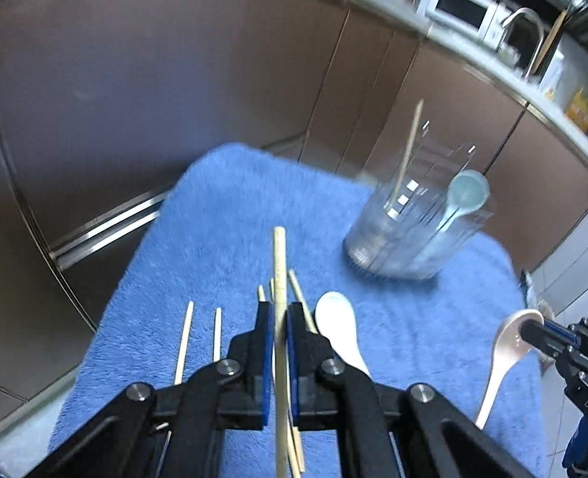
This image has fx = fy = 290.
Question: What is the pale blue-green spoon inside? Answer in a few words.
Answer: The clear utensil holder

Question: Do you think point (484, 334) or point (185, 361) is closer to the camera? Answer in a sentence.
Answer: Point (185, 361) is in front.

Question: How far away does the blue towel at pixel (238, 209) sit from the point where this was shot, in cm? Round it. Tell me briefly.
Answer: Roughly 35 cm.

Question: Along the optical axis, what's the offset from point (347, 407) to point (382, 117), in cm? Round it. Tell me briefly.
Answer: 95 cm more distance.

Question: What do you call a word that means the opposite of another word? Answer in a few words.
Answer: An antonym

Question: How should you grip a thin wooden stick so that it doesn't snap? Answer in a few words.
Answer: Gently, near its middle

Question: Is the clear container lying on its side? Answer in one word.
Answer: No

